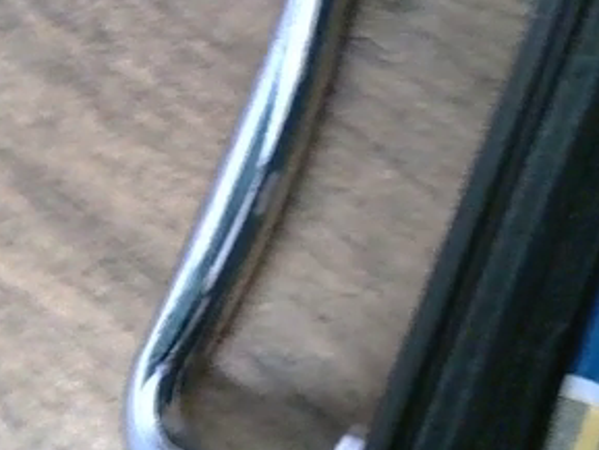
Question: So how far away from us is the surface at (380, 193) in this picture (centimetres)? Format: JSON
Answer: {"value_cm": 13.2}

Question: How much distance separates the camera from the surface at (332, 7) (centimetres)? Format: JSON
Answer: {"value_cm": 13.7}

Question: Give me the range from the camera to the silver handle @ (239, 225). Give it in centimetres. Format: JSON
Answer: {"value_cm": 13.1}

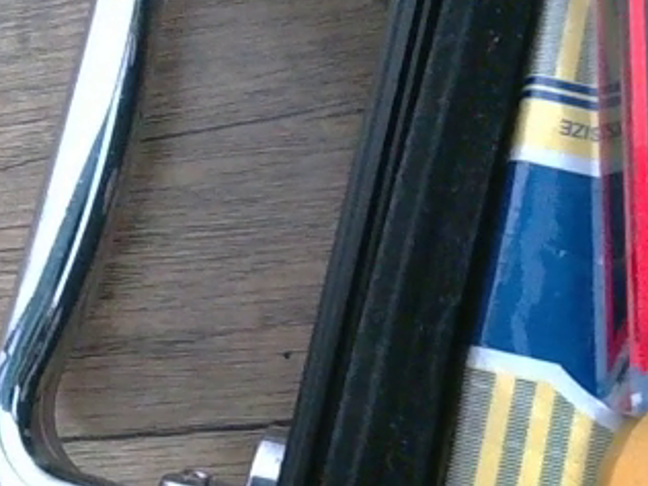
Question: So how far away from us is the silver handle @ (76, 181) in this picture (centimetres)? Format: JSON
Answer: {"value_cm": 12.1}

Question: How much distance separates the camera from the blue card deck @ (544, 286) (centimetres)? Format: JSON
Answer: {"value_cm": 9.7}

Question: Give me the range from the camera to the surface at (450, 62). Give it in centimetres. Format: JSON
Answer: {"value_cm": 9.0}

